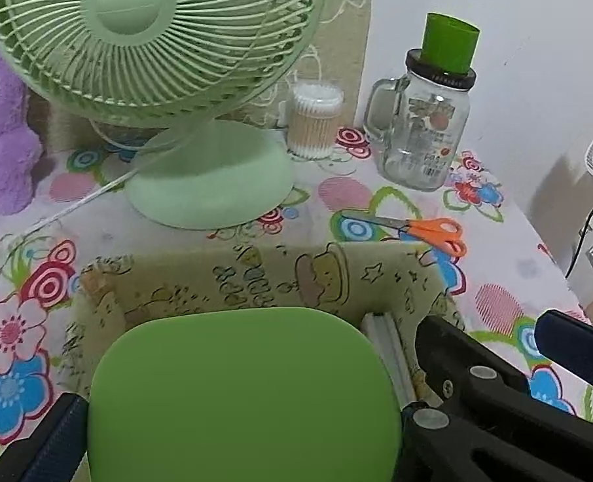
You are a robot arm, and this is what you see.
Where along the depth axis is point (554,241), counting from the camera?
86.9 centimetres.

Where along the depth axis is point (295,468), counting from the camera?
9.2 centimetres.

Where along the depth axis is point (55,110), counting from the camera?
39.7 centimetres.

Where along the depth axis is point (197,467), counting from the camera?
8.9 centimetres.

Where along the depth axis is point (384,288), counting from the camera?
24.2 centimetres.

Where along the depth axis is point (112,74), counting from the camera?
21.0 centimetres.

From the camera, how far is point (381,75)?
48.3 centimetres.

